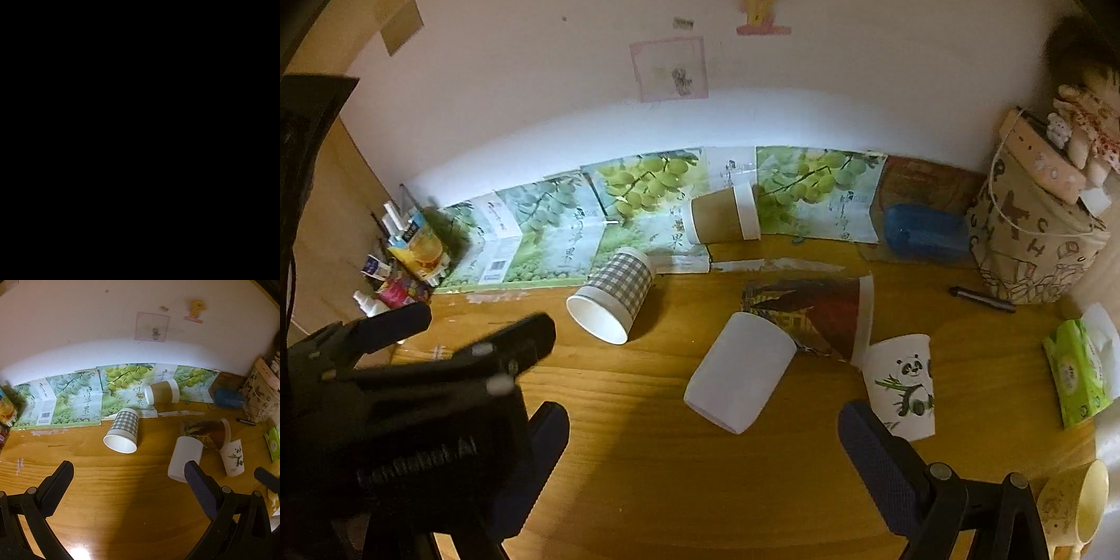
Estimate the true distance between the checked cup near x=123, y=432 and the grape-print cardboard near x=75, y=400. 0.207 m
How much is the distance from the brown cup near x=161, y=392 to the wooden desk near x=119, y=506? 0.283 m
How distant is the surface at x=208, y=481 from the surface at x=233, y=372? 0.437 m
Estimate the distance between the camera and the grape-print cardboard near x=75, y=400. 0.356 m
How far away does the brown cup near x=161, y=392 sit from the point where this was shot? 0.325 m
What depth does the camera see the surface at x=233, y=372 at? 0.349 m
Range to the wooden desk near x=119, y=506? 0.229 m
